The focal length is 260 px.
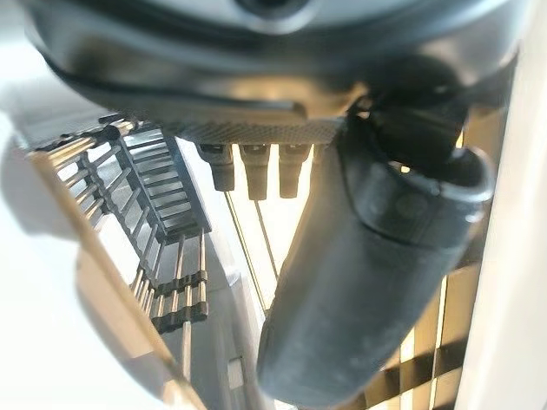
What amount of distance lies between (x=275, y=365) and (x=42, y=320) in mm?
59

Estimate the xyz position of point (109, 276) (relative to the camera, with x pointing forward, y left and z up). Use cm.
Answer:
(8.0, 4.8, -2.1)

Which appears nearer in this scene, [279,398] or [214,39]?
[214,39]

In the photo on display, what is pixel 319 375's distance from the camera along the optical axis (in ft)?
0.235

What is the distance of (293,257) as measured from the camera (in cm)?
7.0

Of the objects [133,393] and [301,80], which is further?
[133,393]

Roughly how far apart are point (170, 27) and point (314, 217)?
46mm

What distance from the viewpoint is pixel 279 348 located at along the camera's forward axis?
0.248 ft

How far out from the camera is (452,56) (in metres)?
0.050

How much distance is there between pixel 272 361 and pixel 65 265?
2.39 inches

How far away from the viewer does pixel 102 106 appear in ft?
0.214

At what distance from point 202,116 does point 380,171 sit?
0.044 metres

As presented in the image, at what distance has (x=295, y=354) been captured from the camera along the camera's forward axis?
0.073m

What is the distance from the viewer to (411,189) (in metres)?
0.046

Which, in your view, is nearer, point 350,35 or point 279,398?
point 350,35

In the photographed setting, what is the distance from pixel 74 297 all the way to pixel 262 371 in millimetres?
58

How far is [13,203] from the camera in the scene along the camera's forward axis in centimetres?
6.3

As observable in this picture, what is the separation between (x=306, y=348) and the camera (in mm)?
70

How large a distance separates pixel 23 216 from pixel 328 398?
3.61 inches

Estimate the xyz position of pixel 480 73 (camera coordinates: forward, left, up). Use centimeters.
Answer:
(5.3, -4.2, 2.7)

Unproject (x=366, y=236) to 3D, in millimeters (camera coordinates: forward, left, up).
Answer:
(52, -19, -6)
